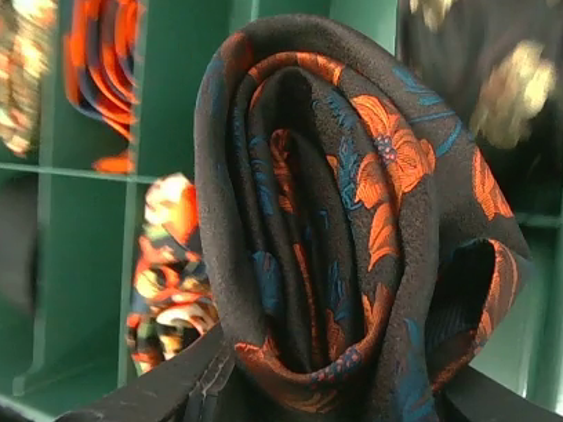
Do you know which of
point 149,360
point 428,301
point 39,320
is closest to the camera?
point 428,301

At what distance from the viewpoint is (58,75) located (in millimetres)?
276

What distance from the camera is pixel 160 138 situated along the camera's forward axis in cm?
25.1

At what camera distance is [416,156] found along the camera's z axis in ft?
0.36

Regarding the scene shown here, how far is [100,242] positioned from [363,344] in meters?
0.24

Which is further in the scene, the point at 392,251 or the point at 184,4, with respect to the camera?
the point at 184,4

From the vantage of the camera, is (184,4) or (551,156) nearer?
(551,156)

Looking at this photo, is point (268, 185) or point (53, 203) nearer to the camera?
point (268, 185)

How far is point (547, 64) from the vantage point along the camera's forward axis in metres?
0.17

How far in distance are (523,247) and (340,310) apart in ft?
0.14

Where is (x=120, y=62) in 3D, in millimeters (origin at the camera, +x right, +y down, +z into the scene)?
(-76, -71, 267)

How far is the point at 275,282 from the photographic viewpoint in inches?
4.14

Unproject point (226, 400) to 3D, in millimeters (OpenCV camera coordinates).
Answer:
(-8, 28, 81)

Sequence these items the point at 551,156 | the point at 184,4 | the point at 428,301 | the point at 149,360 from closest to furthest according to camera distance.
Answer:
the point at 428,301
the point at 551,156
the point at 149,360
the point at 184,4

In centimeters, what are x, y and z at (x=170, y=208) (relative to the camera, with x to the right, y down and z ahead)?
(-4.5, -0.1, 22.5)

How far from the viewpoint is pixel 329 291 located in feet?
0.36

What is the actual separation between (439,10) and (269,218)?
11.4cm

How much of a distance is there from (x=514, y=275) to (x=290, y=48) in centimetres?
7.1

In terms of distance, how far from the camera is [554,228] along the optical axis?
0.17m

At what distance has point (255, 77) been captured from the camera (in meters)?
0.12

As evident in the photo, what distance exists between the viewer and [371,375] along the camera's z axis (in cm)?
9.0

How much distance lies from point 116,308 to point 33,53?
0.464ft

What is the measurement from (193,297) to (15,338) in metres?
0.14
